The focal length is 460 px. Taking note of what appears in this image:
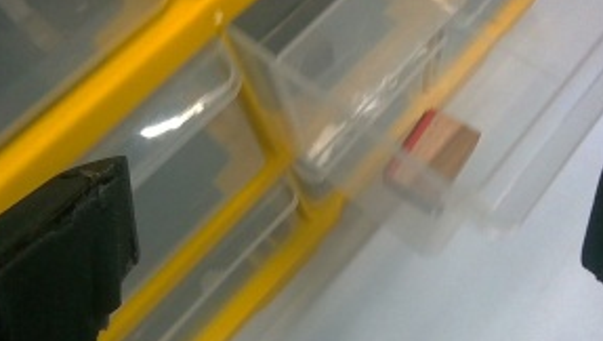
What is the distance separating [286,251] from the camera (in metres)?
0.281

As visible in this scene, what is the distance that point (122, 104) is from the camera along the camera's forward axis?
0.119 m

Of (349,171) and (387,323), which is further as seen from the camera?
(387,323)

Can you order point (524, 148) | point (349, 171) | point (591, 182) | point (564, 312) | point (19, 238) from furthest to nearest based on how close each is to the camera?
point (591, 182) → point (564, 312) → point (349, 171) → point (524, 148) → point (19, 238)

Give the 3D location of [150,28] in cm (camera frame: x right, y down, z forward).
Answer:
(-4.0, -3.7, 12.0)

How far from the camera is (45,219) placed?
66 mm

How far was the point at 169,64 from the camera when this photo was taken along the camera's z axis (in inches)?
4.82

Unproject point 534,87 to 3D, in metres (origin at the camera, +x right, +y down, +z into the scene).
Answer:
(0.172, -0.061, 0.328)

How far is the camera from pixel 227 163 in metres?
0.180

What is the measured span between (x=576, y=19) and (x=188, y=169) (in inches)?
13.21

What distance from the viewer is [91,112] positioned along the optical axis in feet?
0.377

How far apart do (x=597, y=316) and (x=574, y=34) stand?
210 mm

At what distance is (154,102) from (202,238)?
84 millimetres

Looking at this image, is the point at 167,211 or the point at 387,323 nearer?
the point at 167,211

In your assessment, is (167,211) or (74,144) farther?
(167,211)

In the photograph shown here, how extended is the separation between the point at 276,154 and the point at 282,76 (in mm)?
73

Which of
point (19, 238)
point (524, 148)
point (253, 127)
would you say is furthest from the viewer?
point (253, 127)

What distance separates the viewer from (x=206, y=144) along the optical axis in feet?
0.535

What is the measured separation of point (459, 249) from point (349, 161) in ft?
0.571

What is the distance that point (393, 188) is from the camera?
13.9 cm

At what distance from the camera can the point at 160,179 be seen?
158 millimetres

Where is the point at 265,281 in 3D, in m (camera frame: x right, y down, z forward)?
(-0.021, 0.066, 0.277)

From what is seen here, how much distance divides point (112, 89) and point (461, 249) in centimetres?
24.1
